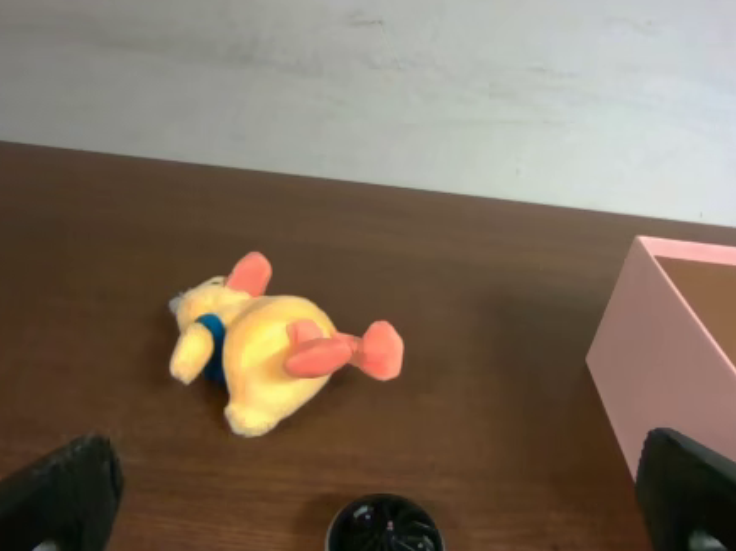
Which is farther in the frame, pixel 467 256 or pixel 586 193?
pixel 586 193

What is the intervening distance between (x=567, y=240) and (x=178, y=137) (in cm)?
43.1

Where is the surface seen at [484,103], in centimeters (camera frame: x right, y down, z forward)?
(12.2, -17.9, 56.6)

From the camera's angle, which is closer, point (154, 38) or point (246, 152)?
point (154, 38)

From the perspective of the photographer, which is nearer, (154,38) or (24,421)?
(24,421)

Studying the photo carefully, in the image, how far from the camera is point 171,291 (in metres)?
0.415

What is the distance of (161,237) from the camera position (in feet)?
1.570

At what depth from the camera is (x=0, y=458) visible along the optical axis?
0.280 metres

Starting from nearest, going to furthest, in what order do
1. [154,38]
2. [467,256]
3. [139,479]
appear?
[139,479] < [467,256] < [154,38]

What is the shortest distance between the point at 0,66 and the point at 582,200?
64.6 centimetres

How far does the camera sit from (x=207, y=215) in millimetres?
520

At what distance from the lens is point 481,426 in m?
0.331

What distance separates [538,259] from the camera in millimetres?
511

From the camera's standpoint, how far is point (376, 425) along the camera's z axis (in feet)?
1.064

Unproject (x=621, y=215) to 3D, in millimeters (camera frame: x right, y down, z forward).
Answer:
(290, -69, 619)

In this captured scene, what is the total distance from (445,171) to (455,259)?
15.2 cm

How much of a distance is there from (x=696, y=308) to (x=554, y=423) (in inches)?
4.92

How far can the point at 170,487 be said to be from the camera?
276 mm

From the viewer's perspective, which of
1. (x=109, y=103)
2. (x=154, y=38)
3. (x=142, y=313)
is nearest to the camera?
(x=142, y=313)

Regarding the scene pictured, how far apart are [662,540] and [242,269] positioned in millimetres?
299

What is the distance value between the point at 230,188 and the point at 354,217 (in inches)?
5.35

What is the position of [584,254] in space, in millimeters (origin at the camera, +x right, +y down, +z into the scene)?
(211, -21, 530)

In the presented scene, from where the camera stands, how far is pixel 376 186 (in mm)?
617
